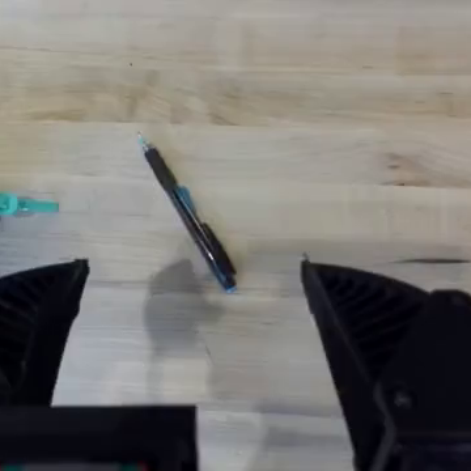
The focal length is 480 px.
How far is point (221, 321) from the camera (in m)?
0.376
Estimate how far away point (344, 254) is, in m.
0.374
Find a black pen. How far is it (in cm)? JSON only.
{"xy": [200, 230], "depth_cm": 37.9}
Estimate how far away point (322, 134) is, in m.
0.386
